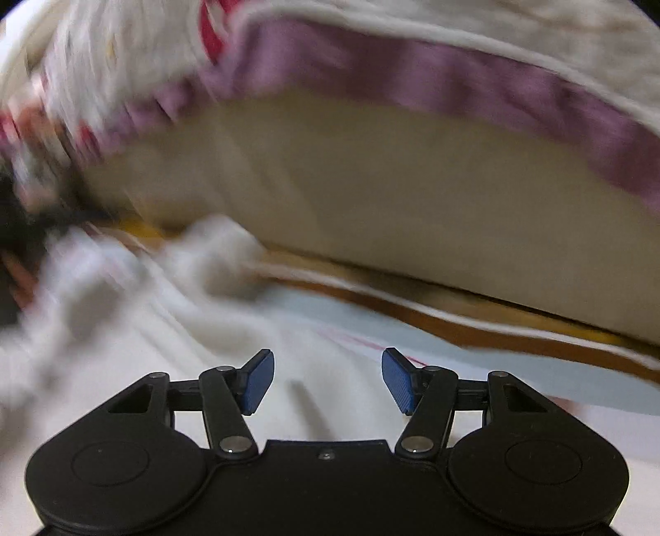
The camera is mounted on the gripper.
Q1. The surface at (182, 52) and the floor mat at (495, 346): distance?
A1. Approx. 36.2 centimetres

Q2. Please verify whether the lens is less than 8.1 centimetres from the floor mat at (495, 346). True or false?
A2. False

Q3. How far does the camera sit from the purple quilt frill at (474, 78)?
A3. Approx. 11.3 centimetres

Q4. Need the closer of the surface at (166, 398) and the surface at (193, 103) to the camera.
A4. The surface at (166, 398)

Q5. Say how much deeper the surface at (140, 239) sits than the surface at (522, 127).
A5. Approx. 27.4 centimetres

